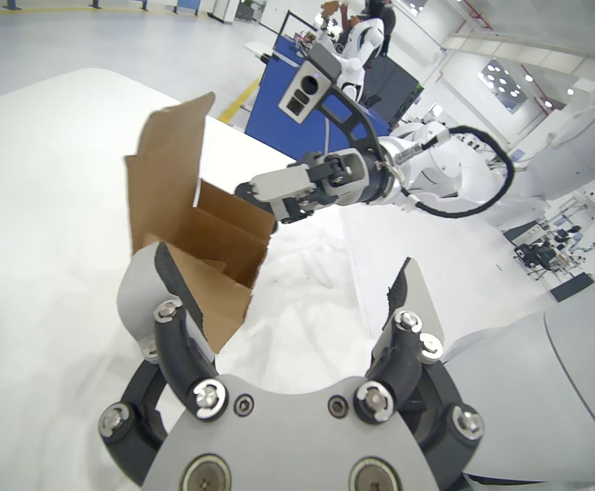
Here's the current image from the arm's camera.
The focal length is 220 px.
Depth estimate for the surface at (332,288), please. Report lengths in m. A rough figure will do. Answer: 0.3 meters
distance from camera to the surface at (401,248), in m? A rough figure will do. Answer: 2.2 meters
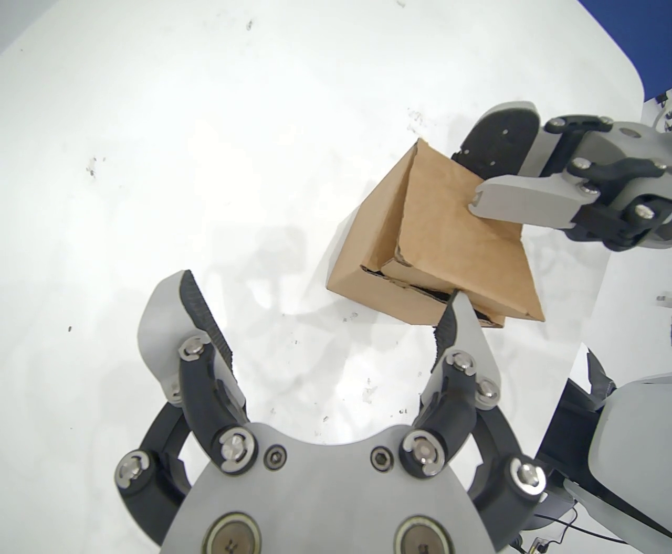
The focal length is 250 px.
Depth estimate for the surface at (599,247), please. Report lengths in m. A rough figure will do. Answer: 0.3 meters
distance from camera to the surface at (269,302), in m? A rough figure will do. Answer: 0.2 meters
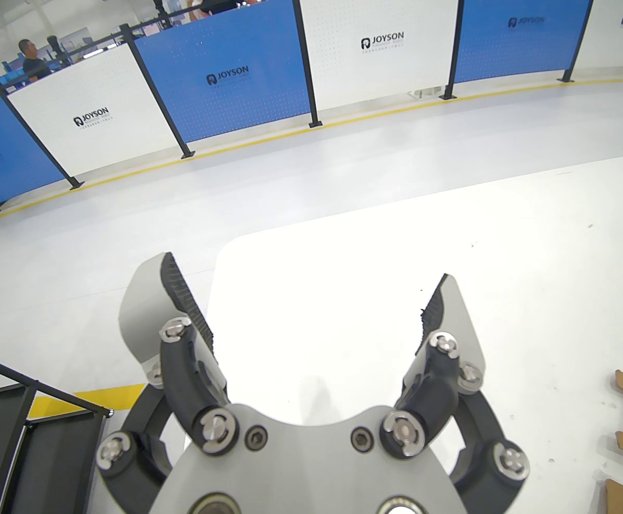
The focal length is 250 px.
Depth estimate for the surface at (60,460), please. Report lengths in m. A rough figure will do. Answer: 0.8 meters
distance from camera to the surface at (423,159), in m? A rough figure will do. Answer: 1.8 meters
